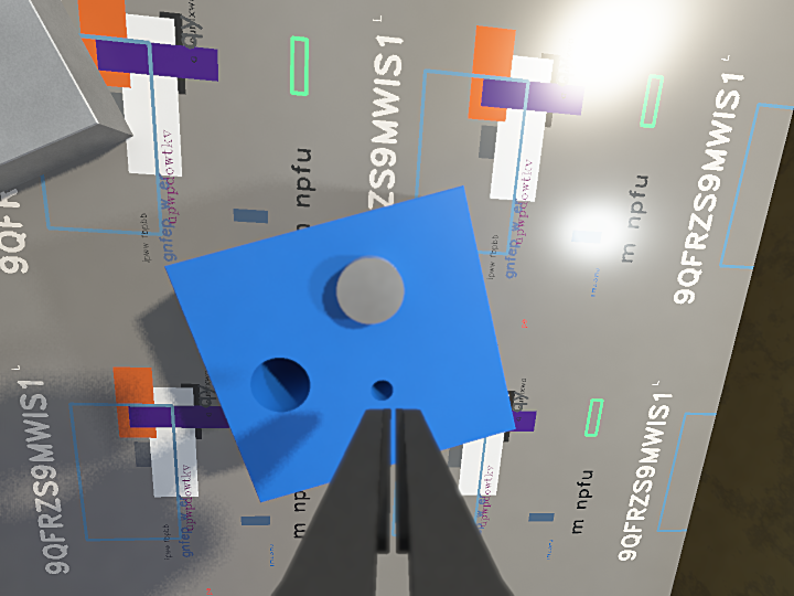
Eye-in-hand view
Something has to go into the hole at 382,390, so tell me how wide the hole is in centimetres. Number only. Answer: 0.9
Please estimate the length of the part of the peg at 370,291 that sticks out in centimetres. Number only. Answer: 0.8
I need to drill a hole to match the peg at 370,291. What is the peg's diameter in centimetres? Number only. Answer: 2.3
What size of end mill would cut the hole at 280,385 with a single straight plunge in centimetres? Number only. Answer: 2.2
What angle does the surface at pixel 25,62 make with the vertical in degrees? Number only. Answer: 90
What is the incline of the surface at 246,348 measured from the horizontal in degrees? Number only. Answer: 0
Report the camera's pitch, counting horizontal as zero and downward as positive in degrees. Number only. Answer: 77
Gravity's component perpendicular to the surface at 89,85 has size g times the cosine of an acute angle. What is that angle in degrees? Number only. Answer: 90
